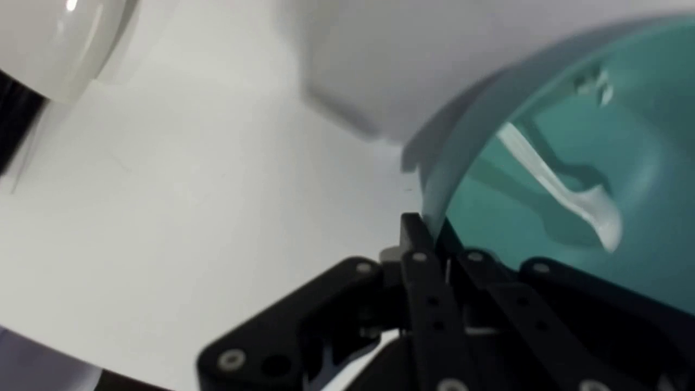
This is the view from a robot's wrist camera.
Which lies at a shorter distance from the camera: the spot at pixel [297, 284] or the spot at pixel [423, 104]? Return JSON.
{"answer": "spot at pixel [423, 104]"}

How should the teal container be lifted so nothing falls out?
Grip the rim firmly and keep it level

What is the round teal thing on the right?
It looks like a teal bowl or similar round container.

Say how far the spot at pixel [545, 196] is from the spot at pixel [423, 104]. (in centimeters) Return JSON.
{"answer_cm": 8.2}

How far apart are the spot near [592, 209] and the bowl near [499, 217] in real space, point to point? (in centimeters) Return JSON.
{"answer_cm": 5.1}

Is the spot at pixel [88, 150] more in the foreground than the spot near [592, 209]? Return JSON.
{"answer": true}

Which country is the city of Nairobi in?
Nairobi is in Kenya.

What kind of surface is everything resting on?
A plain white surface

